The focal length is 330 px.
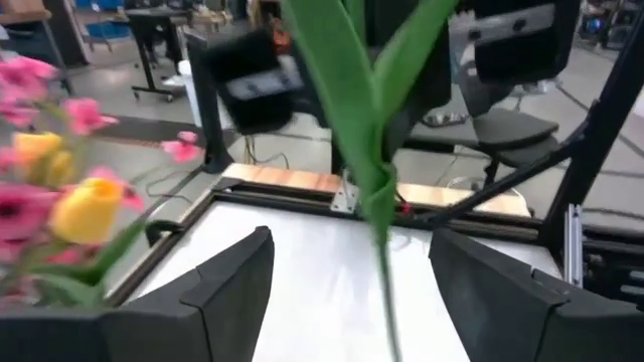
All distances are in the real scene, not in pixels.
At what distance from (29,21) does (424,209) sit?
4.054 m

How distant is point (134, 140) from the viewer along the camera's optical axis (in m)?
2.999

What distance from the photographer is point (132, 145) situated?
2.939 meters

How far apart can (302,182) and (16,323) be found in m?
0.810

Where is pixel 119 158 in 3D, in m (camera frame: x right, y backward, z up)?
(-1.740, -2.735, 0.220)

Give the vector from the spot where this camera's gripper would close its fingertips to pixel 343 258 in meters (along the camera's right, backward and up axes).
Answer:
(0.026, -0.516, -0.124)

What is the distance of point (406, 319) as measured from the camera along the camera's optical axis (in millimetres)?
515

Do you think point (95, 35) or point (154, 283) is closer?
point (154, 283)

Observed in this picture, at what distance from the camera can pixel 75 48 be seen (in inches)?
154.90

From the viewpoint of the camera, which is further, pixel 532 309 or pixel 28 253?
pixel 28 253

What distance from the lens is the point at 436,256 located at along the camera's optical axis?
10.2 centimetres

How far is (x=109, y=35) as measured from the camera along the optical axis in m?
4.215

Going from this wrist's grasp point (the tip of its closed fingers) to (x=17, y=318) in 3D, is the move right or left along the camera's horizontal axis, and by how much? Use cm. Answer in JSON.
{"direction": "left", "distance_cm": 4.3}

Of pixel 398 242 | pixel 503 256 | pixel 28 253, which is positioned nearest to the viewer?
pixel 503 256

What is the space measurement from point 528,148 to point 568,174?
56.77 inches

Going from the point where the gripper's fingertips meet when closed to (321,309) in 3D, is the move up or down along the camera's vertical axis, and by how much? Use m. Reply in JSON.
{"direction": "down", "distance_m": 0.183}

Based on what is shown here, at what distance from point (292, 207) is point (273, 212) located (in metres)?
0.045

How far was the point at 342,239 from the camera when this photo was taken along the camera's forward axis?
67.1 centimetres

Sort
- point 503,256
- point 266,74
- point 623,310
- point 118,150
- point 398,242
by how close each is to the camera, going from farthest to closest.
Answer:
point 118,150 → point 398,242 → point 266,74 → point 503,256 → point 623,310

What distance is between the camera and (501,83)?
0.167 metres

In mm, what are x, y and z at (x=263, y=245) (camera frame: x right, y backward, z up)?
(-17, -91, -17)

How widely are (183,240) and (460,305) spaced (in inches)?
26.06

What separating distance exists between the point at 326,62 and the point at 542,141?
2231mm

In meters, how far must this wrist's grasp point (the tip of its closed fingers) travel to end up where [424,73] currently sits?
0.088

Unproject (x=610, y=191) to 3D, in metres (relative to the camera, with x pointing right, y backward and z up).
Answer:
(2.181, -2.462, -0.055)

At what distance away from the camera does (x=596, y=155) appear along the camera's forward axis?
0.555 metres

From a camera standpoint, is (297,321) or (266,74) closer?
(266,74)
